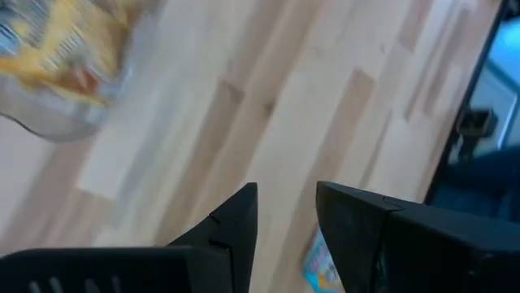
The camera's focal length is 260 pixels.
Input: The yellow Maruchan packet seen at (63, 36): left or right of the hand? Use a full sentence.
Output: In the photo, the yellow Maruchan packet seen at (63, 36) is found to the left of the gripper.
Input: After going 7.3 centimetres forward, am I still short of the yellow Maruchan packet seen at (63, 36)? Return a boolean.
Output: True
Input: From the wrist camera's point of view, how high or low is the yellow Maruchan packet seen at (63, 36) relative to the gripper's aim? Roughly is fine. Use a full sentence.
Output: Aligning the fingers with the yellow Maruchan packet seen at (63, 36), as seen in the wrist camera, takes a vertical move of 7 centimetres up.
